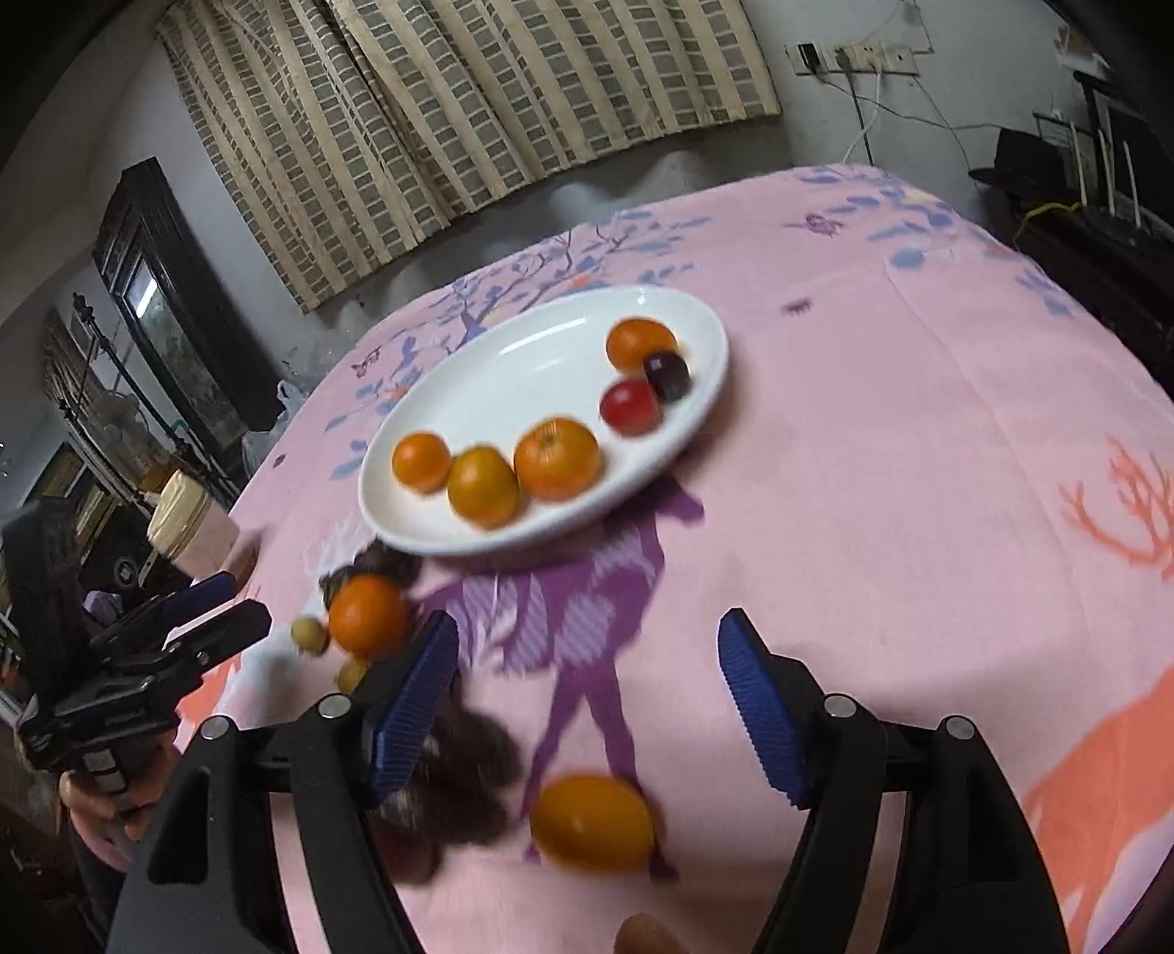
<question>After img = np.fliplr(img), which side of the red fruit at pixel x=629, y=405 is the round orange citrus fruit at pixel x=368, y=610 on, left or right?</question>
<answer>Right.</answer>
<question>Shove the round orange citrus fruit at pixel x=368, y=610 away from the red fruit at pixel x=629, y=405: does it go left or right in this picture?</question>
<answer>Left.</answer>
